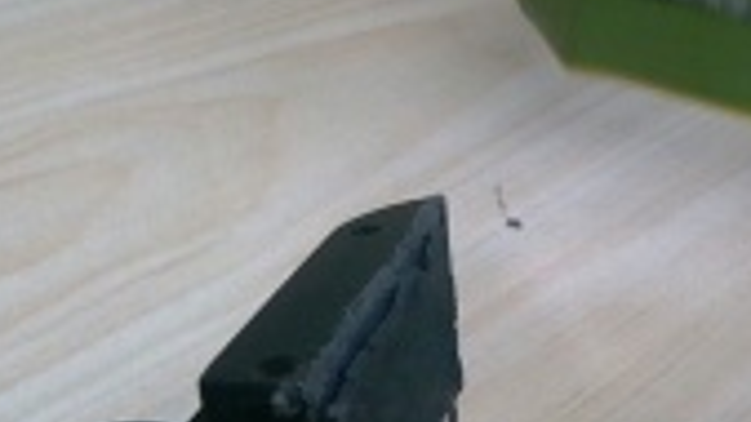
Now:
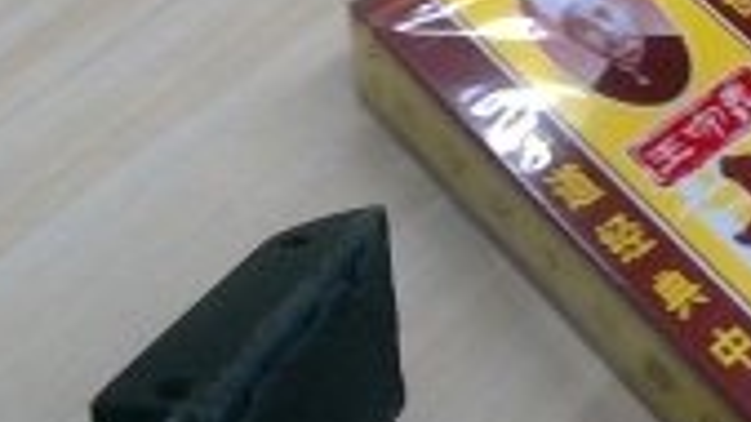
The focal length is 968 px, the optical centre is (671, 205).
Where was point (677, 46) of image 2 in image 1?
out of view
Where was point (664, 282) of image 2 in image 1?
out of view
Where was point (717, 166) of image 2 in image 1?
out of view
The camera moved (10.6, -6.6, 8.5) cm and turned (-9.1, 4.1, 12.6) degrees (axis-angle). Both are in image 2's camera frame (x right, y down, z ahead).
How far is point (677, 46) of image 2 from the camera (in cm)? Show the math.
Match in image 1: out of view, so can't triangulate
Depth by eye ~ 15.5 cm
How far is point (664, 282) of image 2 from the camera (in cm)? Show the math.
Match in image 1: out of view, so can't triangulate
Depth by eye ~ 13.3 cm
